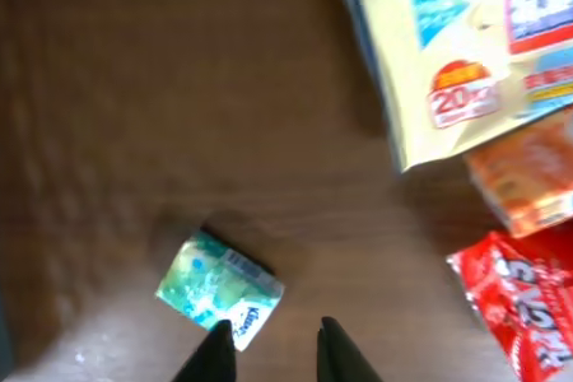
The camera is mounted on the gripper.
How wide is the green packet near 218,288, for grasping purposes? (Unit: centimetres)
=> Roughly 7.4 centimetres.
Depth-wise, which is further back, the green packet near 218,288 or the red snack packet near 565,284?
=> The green packet.
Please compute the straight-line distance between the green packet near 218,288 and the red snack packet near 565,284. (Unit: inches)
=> Roughly 7.9 inches.
